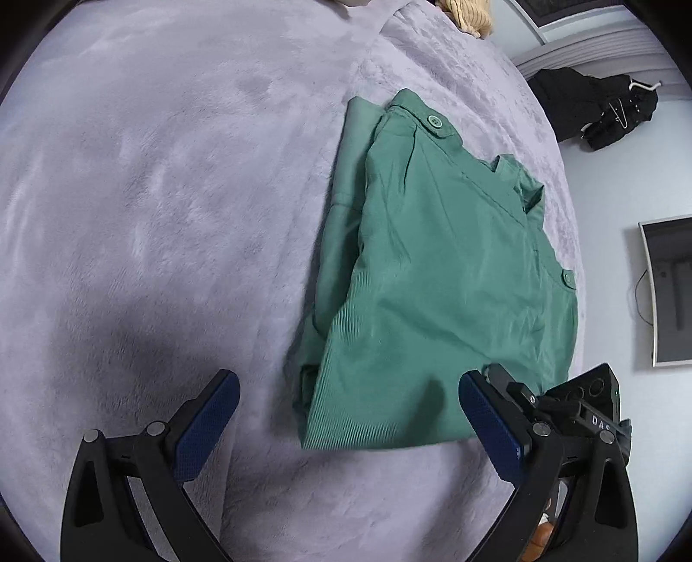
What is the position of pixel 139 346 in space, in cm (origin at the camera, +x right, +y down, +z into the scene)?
(-8.9, 2.2, 8.5)

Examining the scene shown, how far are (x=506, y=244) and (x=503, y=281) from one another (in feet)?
0.148

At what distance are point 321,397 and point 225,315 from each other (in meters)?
0.060

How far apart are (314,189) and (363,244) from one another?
4.6 centimetres

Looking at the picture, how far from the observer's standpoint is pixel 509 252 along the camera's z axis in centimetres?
23.9

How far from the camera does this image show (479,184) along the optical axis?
0.228m

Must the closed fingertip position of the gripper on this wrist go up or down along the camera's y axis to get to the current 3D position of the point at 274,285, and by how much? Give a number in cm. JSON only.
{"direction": "up", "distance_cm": 3.9}

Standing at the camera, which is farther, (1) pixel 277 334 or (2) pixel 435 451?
(2) pixel 435 451

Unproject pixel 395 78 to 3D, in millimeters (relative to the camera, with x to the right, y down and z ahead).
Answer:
(48, -226, 206)

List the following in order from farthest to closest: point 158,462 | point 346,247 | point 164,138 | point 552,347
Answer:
point 552,347
point 346,247
point 164,138
point 158,462

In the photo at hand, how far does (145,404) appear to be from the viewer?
0.084 meters

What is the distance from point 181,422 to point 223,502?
7.7cm

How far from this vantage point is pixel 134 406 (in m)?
0.080

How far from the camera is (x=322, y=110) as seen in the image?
152 mm

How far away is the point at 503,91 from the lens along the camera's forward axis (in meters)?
0.444

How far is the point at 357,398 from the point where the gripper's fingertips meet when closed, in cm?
2.2

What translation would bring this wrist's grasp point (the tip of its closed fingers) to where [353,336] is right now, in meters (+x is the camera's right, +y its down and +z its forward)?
(0.002, -0.012, 0.008)

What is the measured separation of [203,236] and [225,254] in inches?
0.56

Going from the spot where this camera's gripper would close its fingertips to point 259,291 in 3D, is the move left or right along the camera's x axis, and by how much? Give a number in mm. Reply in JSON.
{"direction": "left", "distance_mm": 44}

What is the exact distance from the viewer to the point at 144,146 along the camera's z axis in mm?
83

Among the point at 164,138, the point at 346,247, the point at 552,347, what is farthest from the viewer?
the point at 552,347

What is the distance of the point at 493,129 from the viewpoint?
287mm

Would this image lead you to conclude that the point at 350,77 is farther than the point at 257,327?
Yes

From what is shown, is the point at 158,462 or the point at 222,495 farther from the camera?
the point at 222,495

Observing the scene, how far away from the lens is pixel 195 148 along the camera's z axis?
0.101 m

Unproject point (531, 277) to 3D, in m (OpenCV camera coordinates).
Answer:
(0.221, -0.019, 0.266)

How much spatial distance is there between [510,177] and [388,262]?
10.29 inches
